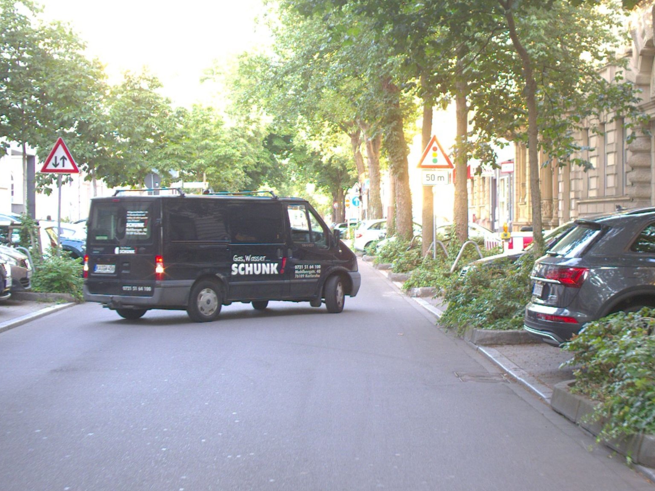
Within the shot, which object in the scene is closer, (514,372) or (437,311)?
(514,372)

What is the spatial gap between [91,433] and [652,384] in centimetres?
408

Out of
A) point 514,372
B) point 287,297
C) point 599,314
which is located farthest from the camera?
point 287,297

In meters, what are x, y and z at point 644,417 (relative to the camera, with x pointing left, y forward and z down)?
(-2.10, 9.67, 1.13)

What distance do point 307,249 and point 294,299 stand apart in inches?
32.9

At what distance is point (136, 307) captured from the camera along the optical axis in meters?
22.2

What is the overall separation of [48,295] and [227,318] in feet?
21.1

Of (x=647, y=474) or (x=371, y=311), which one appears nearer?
(x=647, y=474)

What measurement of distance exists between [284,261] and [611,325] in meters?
12.5

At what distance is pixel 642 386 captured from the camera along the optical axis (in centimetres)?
979

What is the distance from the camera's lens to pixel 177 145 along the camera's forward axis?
171 ft

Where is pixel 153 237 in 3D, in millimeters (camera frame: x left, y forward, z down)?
(2674, 22324, -128)

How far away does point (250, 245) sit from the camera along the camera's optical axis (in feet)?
74.5

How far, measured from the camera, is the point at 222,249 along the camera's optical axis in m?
22.4

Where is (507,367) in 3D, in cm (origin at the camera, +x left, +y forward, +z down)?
(-198, 1614, 134)

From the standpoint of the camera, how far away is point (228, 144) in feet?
260

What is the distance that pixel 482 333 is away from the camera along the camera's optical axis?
18.8 metres

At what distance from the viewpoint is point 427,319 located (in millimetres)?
23163

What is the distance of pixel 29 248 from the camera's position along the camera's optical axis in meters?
28.1

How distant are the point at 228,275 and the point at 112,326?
199 cm

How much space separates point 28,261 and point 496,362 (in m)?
12.0

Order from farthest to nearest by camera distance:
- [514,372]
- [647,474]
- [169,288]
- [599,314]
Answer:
[169,288] → [514,372] → [599,314] → [647,474]
